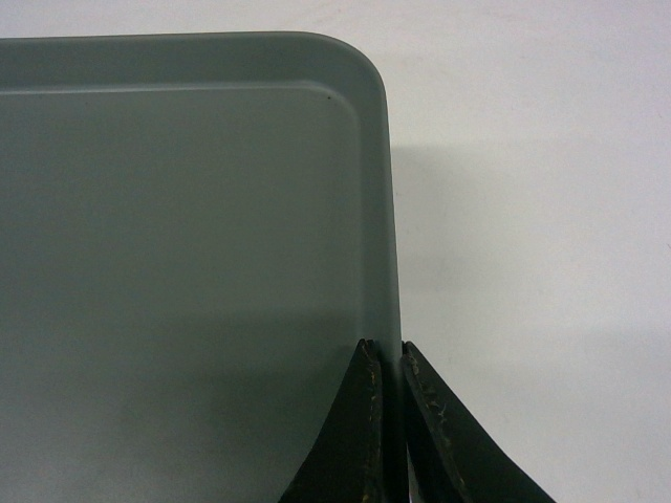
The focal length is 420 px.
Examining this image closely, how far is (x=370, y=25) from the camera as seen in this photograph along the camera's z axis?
11.34 inches

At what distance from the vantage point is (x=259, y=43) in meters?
0.14

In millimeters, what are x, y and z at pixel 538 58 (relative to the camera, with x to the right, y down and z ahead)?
(124, -129, 266)

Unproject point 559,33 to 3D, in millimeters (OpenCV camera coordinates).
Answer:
(144, -152, 280)

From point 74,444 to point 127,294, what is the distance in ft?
0.13

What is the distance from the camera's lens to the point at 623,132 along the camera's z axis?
236 millimetres

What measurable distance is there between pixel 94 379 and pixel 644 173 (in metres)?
0.26

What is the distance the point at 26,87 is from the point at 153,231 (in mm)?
81

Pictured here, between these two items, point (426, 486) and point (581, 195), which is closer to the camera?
point (426, 486)

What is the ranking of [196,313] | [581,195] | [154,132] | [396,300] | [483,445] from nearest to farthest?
[483,445] < [396,300] < [196,313] < [154,132] < [581,195]

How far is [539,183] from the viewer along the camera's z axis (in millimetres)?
220

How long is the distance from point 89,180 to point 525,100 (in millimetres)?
234

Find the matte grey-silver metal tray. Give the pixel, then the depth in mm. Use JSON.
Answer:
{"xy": [179, 241], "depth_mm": 127}

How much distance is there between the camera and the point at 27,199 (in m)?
0.14

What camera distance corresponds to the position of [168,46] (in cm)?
13.6

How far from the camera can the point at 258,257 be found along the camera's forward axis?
0.12 m

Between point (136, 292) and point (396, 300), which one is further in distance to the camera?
point (136, 292)

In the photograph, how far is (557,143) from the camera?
0.23 m

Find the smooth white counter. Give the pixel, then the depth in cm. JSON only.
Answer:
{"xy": [535, 210], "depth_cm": 21.1}
